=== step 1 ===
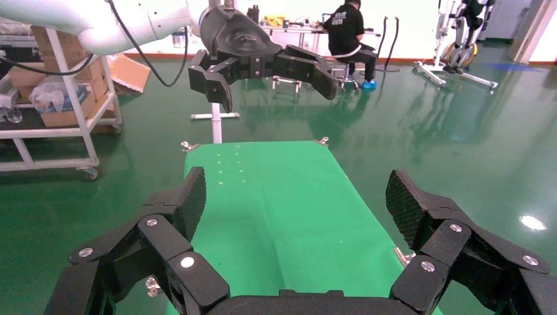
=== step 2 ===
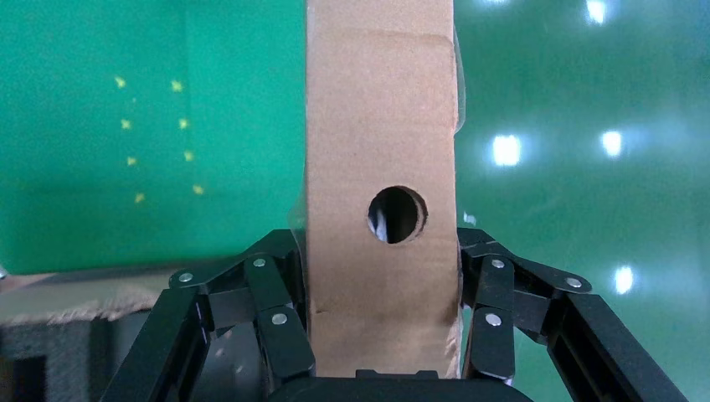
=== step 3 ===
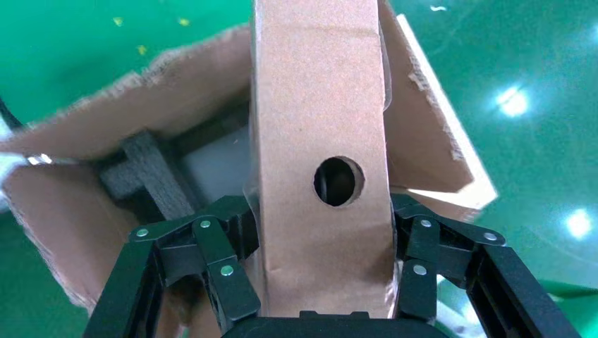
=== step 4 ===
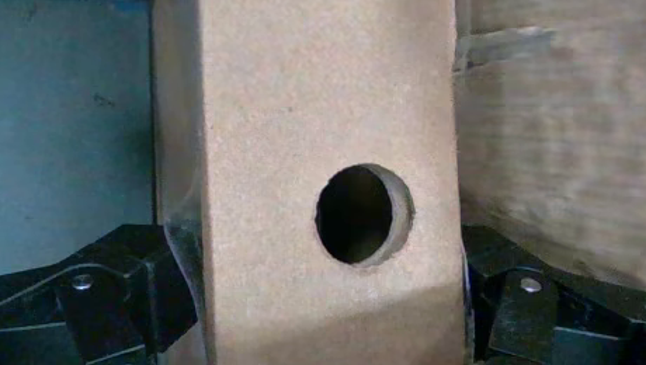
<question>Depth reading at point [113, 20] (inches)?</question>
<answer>8.8 inches</answer>
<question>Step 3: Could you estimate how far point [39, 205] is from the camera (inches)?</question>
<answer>11.8 inches</answer>
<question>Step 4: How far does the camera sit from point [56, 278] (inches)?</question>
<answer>4.4 inches</answer>
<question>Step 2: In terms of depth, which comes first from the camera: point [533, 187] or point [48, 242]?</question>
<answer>Point [48, 242]</answer>
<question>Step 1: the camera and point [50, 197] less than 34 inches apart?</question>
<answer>No</answer>
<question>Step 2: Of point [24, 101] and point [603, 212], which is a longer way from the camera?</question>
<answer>Point [603, 212]</answer>
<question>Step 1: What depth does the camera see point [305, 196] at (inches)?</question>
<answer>38.0 inches</answer>
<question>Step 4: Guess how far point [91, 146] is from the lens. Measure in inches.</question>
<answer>9.0 inches</answer>
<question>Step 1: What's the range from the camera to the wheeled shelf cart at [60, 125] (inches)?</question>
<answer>65.5 inches</answer>
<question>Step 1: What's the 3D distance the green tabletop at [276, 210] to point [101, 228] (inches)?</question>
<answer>45.5 inches</answer>
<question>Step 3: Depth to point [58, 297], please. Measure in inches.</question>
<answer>19.2 inches</answer>
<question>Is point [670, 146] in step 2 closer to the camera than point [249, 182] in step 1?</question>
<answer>Yes</answer>
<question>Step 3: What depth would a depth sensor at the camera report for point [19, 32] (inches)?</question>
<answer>17.6 inches</answer>
